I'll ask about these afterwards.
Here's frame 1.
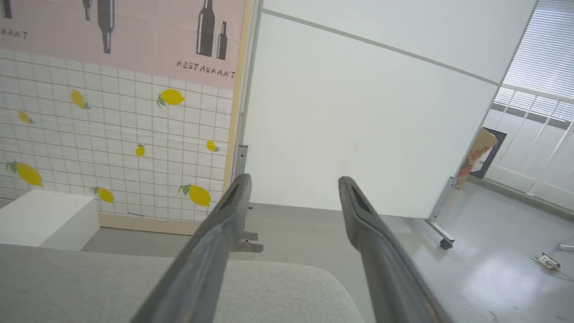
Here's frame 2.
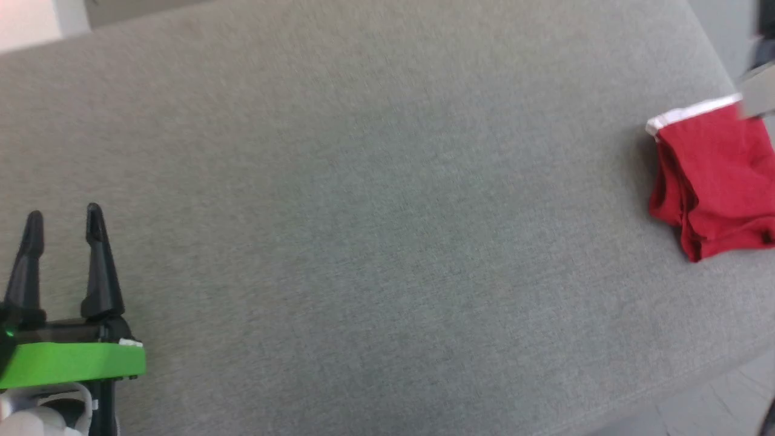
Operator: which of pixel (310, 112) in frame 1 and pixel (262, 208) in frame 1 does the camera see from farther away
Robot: pixel (262, 208) in frame 1
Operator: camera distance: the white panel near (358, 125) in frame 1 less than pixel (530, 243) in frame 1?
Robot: Yes.
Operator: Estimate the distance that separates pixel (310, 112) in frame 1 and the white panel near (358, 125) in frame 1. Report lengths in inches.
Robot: 9.0
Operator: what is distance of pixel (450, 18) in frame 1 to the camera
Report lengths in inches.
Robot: 33.1
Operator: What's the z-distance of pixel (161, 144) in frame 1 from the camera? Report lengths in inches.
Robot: 29.2
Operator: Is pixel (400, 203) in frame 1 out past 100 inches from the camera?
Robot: No.
